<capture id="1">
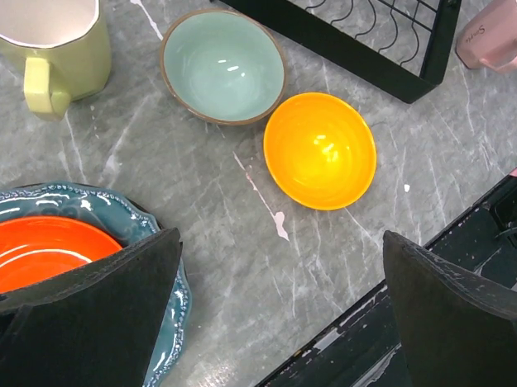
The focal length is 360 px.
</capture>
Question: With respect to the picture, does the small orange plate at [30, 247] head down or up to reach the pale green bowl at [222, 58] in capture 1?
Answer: Up.

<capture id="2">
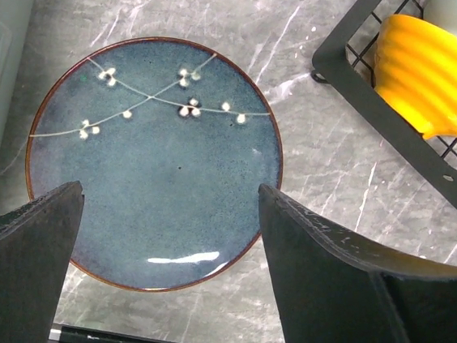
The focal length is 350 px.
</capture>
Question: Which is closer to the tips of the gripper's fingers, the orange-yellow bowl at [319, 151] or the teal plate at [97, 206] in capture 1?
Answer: The teal plate.

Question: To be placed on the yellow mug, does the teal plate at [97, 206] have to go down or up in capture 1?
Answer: Up.

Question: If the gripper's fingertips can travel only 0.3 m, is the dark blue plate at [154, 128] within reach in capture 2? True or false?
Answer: True.

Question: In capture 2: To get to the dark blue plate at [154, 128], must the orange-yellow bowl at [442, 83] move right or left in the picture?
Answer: Left.

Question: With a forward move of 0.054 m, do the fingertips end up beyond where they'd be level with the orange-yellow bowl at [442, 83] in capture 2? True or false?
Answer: False.

